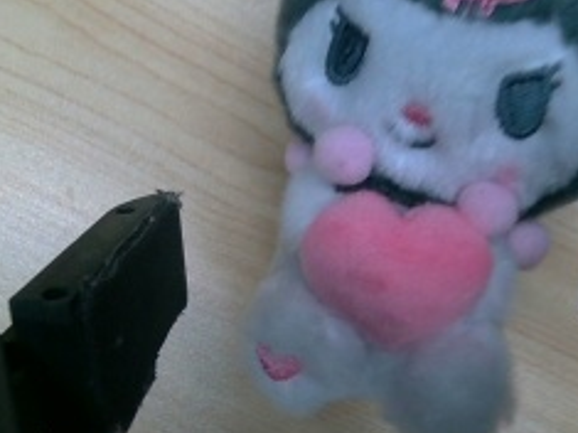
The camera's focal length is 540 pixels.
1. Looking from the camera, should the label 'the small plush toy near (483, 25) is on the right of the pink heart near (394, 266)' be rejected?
No
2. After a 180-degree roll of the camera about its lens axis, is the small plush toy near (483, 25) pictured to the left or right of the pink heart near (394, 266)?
Left
